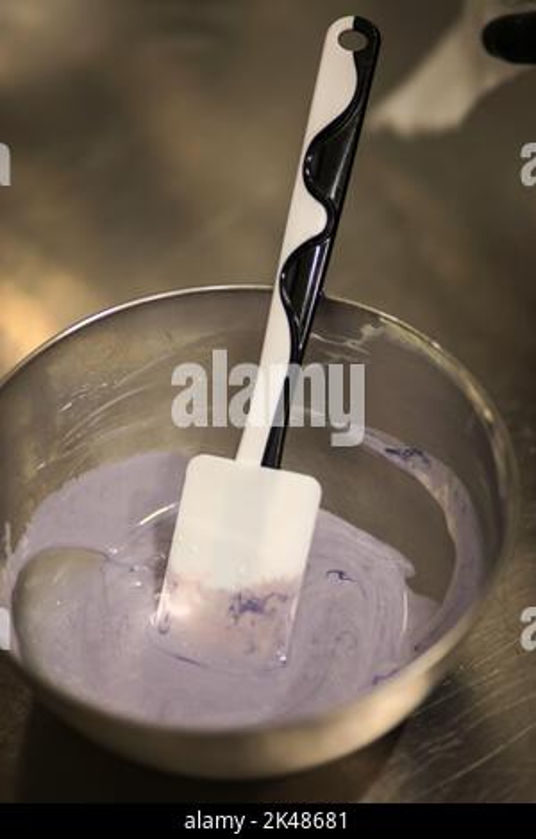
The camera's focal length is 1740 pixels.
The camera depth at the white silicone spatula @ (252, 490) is 24.9 inches.
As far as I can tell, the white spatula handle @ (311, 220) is 24.8 inches from the camera.
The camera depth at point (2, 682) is 24.7 inches.
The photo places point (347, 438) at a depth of 27.1 inches.
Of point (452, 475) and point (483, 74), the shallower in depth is point (452, 475).
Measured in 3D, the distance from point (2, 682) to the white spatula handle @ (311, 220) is 7.9 inches.
